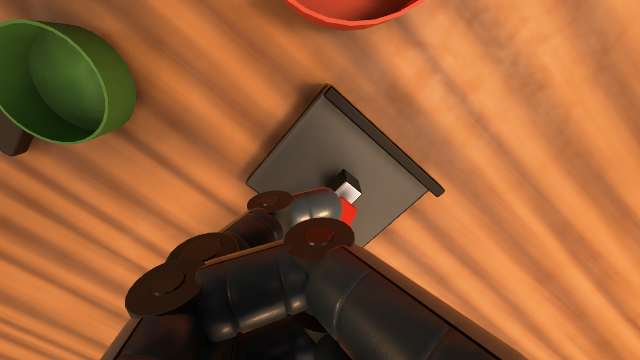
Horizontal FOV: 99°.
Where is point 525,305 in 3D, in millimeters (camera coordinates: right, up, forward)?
(269, -164, 362)

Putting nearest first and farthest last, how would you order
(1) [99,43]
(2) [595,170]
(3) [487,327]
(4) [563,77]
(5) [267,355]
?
1. (5) [267,355]
2. (1) [99,43]
3. (4) [563,77]
4. (2) [595,170]
5. (3) [487,327]

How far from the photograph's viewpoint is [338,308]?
0.175 feet

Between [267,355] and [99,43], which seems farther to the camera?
[99,43]

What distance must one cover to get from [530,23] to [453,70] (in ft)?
0.22

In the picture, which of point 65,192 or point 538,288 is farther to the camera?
point 538,288

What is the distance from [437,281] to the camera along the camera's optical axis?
1.131 feet

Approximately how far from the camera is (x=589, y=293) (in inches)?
13.91

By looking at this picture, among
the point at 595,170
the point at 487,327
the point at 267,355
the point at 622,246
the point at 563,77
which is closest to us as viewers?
the point at 267,355

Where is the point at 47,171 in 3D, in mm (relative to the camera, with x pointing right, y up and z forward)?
(-277, 9, 282)

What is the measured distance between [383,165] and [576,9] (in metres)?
0.20

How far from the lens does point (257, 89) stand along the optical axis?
0.25 m

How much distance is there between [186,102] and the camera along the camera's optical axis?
9.95 inches

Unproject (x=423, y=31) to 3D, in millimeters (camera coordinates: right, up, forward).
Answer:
(85, 123, 229)

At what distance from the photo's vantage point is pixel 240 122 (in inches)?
10.26

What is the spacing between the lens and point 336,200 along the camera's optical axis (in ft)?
0.37

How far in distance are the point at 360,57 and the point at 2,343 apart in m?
0.61

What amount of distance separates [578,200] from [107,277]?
550 millimetres

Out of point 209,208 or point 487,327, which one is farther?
point 487,327

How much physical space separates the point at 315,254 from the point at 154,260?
0.34 meters

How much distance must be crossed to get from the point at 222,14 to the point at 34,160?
242 millimetres

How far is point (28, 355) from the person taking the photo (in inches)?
15.96

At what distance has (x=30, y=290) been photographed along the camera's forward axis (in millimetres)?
351
